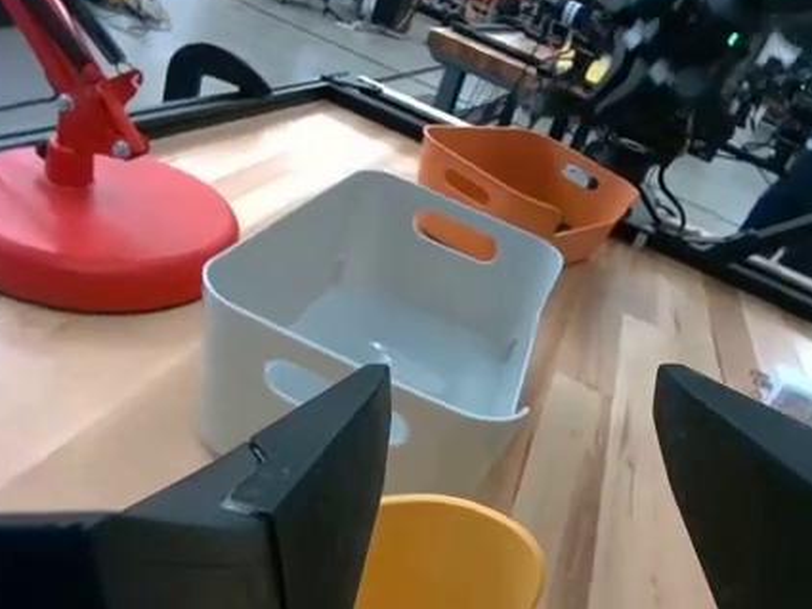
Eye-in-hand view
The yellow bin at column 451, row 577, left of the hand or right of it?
Left.
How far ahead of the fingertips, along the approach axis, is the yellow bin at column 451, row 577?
52 mm.
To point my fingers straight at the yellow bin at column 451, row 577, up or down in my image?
Down.
